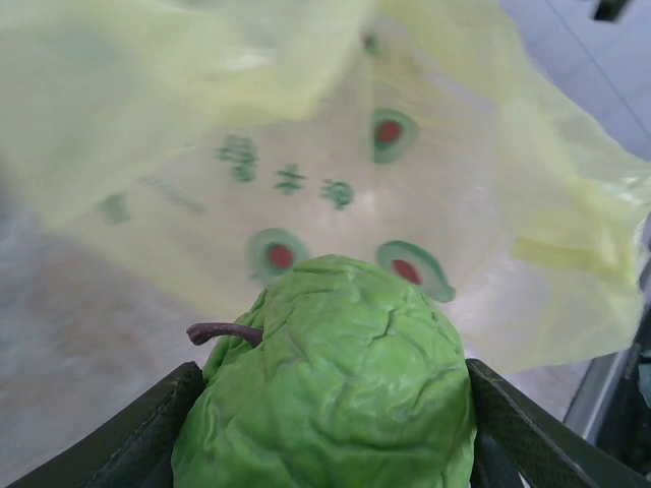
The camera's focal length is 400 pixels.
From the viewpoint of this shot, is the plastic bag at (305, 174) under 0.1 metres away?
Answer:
no
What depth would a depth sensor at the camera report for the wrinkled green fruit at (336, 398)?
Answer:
0.069 metres
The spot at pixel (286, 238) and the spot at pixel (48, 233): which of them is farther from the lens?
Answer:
the spot at pixel (286, 238)
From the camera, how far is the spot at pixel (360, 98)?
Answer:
0.303 metres
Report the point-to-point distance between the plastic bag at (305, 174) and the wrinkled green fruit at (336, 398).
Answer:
0.210 metres
